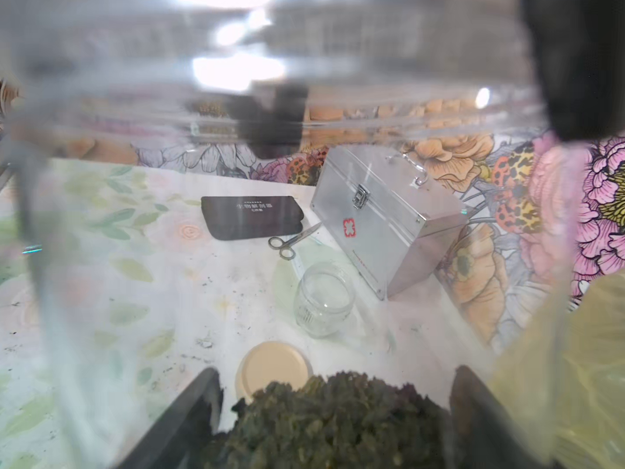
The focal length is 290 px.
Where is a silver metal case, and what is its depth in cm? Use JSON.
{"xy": [385, 217], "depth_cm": 49.9}
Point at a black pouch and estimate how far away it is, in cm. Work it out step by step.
Pixel: (252, 217)
Opposite edges: (204, 218), (304, 218)
Apparent size = 304 - 204 = 100 px
Physical size ≈ 18.7 cm
Depth = focal length * physical size / apparent size = 290 * 18.7 / 100 = 54.2 cm
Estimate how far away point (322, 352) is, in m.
0.394
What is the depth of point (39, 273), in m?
0.335
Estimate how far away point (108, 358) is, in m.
0.291
